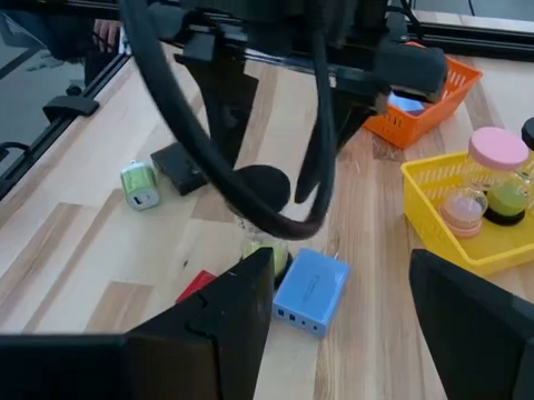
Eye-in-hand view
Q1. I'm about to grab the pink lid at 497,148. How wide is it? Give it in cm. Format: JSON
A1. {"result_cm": 4.2}

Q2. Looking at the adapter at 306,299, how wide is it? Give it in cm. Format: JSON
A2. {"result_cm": 4.4}

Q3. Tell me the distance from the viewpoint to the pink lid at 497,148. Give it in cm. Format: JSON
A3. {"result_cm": 28.0}

